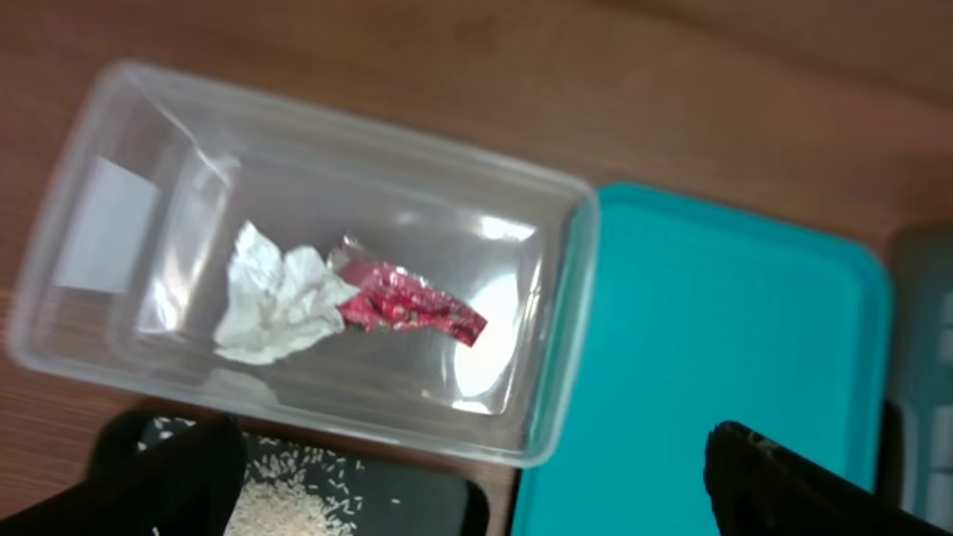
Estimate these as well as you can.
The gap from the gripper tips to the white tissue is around 28 cm.
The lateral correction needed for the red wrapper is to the left.
